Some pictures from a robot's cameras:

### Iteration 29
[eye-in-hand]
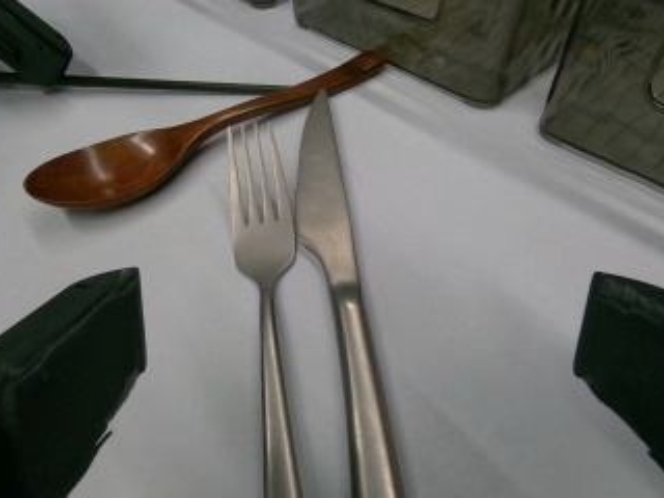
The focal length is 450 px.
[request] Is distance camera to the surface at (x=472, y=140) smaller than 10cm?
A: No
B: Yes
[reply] A
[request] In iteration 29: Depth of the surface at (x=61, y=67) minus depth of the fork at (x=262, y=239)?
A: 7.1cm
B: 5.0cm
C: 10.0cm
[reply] A

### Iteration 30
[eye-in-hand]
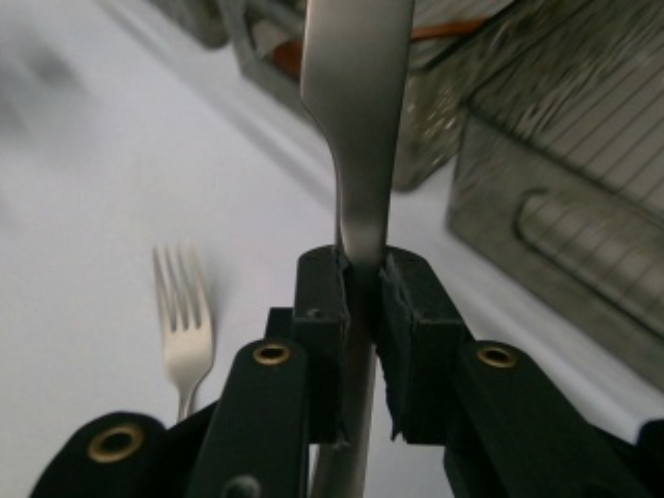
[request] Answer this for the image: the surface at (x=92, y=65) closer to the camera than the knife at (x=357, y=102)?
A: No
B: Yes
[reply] A

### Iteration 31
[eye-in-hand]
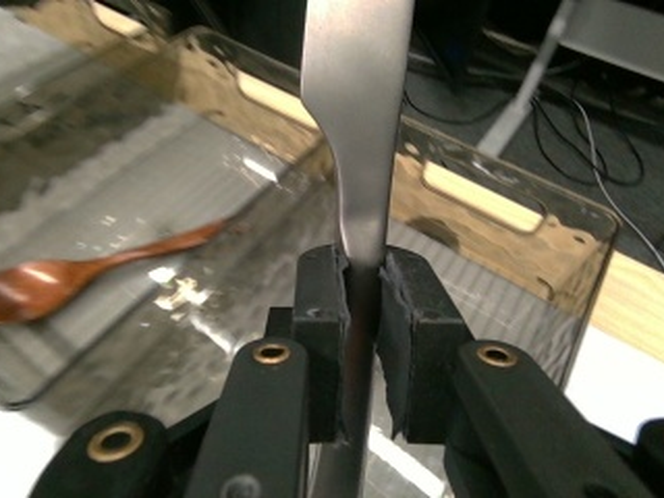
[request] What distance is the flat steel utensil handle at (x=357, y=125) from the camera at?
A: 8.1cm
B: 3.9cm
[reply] A

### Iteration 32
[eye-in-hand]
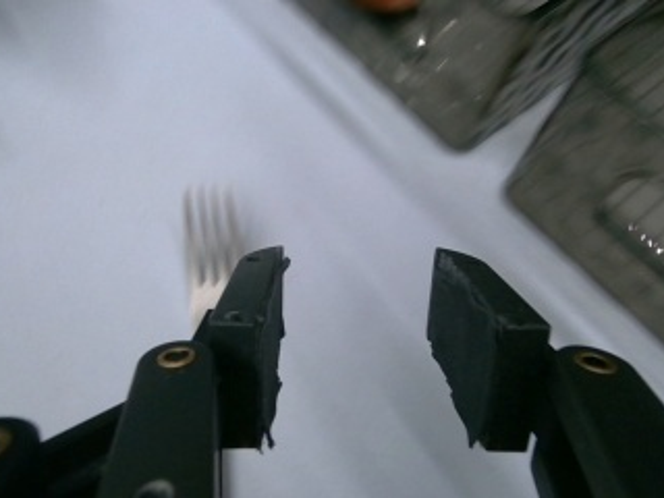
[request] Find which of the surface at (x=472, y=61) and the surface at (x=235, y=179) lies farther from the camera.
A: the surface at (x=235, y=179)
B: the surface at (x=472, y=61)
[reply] A
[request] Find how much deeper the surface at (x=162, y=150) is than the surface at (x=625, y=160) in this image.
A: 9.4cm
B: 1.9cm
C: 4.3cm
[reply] C
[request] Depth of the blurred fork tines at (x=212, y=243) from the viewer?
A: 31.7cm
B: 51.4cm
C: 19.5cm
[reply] C
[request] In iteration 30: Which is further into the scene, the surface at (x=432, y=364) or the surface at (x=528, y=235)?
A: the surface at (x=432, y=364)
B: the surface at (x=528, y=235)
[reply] B

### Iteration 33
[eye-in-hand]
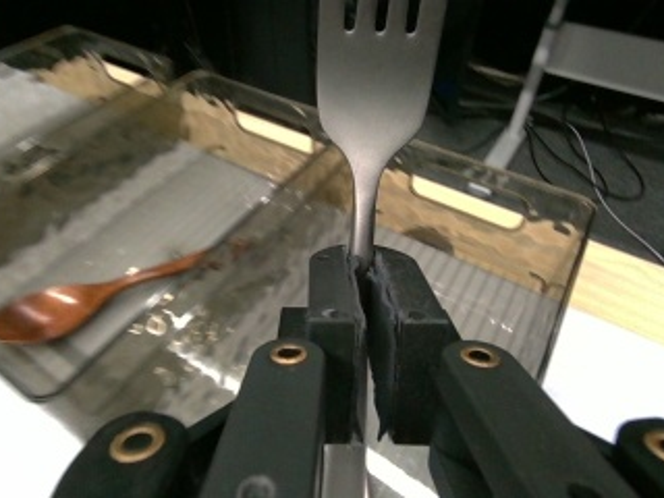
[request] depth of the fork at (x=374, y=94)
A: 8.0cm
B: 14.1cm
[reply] A
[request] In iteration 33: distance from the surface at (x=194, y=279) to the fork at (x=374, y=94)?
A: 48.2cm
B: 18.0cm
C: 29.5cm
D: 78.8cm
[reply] B
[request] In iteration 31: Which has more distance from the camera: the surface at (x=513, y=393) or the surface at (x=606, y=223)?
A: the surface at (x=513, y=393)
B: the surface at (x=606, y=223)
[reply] B
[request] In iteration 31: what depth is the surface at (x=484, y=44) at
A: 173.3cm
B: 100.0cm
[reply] A
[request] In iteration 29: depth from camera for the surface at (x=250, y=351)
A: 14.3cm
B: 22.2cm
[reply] A
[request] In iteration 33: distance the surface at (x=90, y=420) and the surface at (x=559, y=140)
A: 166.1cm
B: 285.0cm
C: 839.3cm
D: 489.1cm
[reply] A
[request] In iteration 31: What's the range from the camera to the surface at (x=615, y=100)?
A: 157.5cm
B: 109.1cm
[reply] A
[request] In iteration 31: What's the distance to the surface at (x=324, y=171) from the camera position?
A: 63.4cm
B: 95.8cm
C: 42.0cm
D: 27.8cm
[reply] D
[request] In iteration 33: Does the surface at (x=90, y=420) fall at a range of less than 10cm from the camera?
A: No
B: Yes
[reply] A
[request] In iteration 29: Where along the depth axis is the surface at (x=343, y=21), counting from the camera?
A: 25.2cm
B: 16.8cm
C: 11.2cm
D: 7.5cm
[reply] A
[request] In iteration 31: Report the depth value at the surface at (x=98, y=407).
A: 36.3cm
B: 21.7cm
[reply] B
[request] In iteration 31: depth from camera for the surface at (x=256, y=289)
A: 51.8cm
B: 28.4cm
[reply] B
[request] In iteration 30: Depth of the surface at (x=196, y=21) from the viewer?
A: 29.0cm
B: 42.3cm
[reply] A
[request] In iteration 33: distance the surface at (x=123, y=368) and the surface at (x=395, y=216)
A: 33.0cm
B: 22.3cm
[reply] B
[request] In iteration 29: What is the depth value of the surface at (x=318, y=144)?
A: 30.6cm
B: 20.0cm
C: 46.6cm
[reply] B
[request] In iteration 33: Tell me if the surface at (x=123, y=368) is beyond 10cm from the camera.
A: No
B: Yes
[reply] B
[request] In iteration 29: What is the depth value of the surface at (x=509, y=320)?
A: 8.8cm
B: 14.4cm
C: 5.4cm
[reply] B
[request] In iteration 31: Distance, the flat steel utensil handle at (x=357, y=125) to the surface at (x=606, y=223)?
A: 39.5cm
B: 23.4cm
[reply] B
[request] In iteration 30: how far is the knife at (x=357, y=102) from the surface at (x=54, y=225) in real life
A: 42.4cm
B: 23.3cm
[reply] B
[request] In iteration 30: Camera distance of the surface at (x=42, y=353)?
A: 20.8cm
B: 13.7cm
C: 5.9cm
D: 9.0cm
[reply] A
